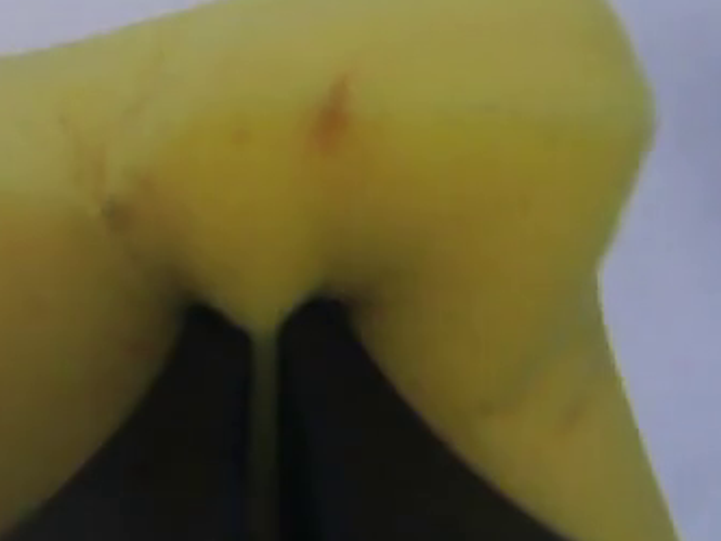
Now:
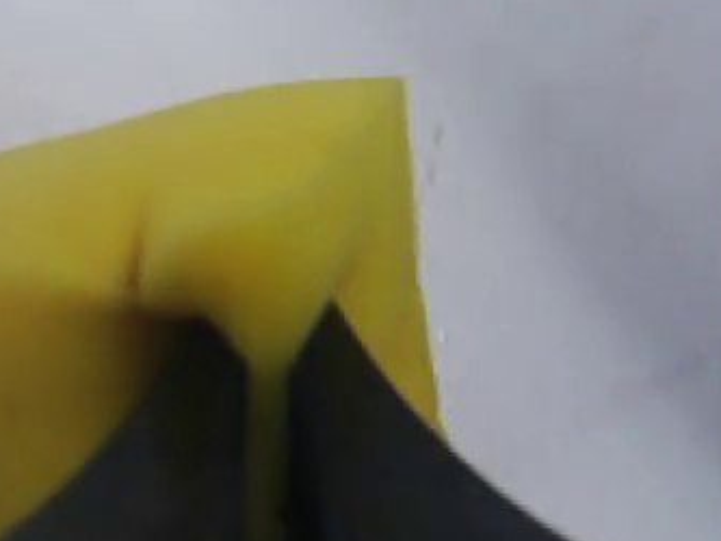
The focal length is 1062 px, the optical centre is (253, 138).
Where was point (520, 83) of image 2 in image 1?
out of view
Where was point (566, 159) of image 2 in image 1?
out of view
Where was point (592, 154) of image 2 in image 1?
out of view
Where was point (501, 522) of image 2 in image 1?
on the gripper
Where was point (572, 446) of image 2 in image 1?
out of view
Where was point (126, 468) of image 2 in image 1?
on the gripper
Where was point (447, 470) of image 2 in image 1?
on the gripper
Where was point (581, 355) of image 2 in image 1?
out of view
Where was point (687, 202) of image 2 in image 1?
out of view
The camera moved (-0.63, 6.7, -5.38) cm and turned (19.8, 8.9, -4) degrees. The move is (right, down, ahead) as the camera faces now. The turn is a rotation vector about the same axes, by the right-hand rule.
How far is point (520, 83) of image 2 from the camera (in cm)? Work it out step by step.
Match in image 1: out of view, so can't triangulate
Depth by eye ≈ 24.5 cm
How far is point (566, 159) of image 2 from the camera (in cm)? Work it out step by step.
Match in image 1: out of view, so can't triangulate
Depth by eye ≈ 24.5 cm
